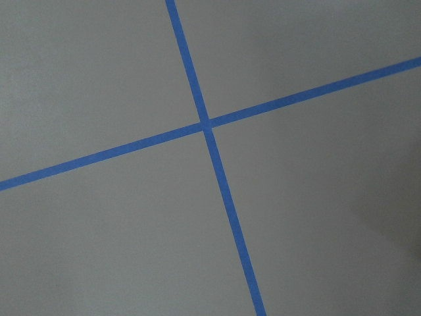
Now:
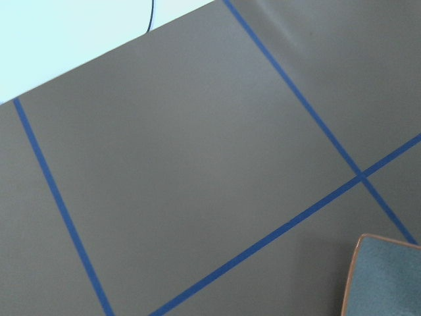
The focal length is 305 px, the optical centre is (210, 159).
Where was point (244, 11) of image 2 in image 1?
out of view
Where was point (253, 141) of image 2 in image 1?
out of view
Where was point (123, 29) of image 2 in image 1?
out of view
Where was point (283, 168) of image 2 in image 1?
out of view
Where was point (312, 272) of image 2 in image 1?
out of view
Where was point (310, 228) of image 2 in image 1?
out of view
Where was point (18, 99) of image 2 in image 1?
out of view
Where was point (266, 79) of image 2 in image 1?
out of view
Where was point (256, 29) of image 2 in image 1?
out of view
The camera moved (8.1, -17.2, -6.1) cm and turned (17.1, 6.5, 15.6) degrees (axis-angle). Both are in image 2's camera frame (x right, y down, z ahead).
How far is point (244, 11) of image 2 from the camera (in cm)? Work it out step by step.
In image 1: out of view, so can't triangulate
Depth ≈ 57.8 cm
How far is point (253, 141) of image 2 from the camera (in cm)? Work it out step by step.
In image 1: out of view, so can't triangulate
Depth ≈ 49.1 cm
